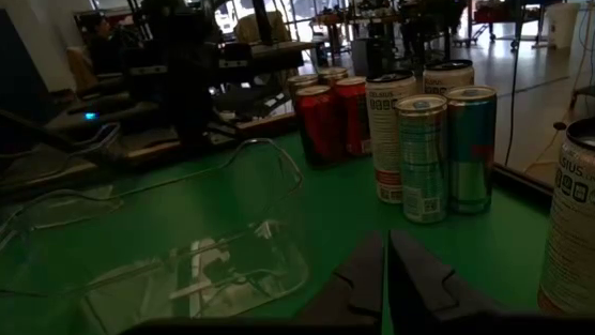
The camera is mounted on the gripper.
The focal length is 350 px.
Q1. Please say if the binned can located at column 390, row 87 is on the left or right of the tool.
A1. Easy: right.

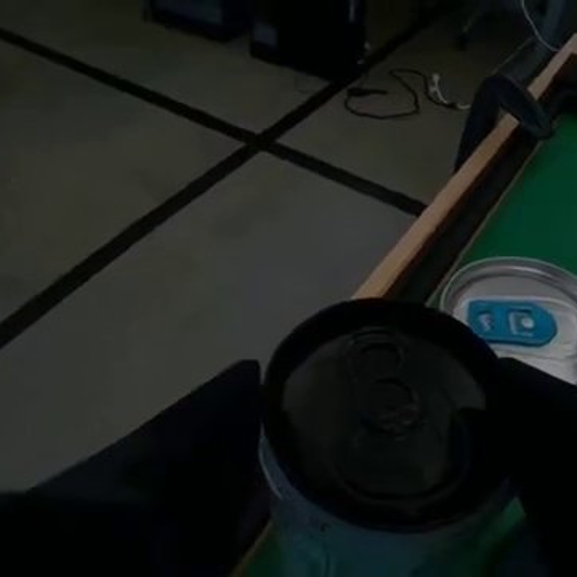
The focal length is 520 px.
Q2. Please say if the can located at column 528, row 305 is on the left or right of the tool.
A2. Easy: right.

